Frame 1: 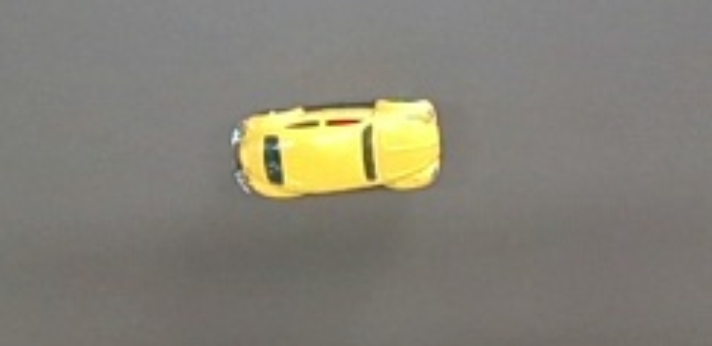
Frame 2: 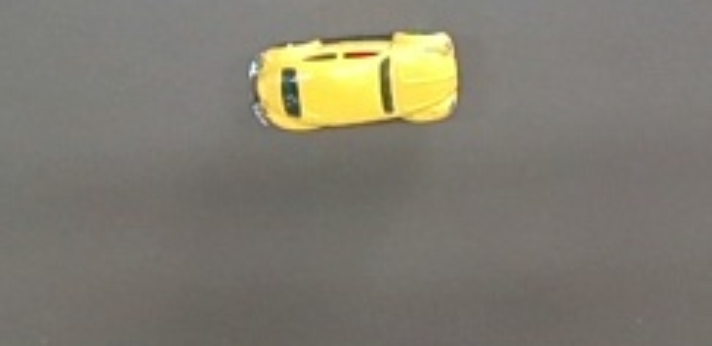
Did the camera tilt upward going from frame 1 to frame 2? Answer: no
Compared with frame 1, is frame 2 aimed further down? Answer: yes
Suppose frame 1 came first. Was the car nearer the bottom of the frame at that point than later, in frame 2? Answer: yes
